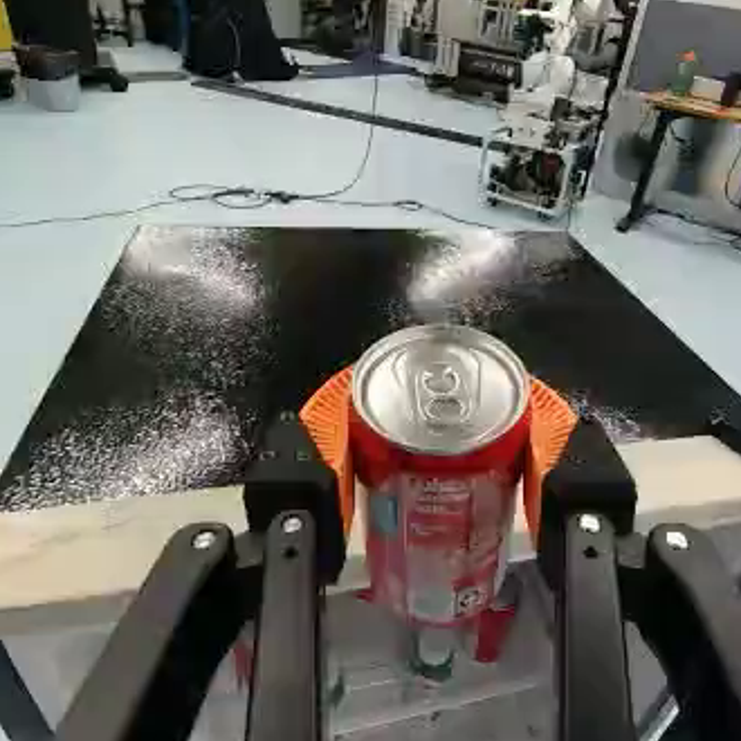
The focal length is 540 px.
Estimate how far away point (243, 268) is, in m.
0.49
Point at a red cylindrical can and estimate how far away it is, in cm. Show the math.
Pixel: (436, 391)
Opposite edges: (440, 326), (440, 623)
Span in the image = 623 − 326 = 297 px
Actual span ≈ 10.4 cm
Depth = focal length × actual span ÷ span in the image = 540 × 10.4 ÷ 297 = 18.9 cm
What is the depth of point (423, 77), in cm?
667.6
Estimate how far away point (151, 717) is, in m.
0.09
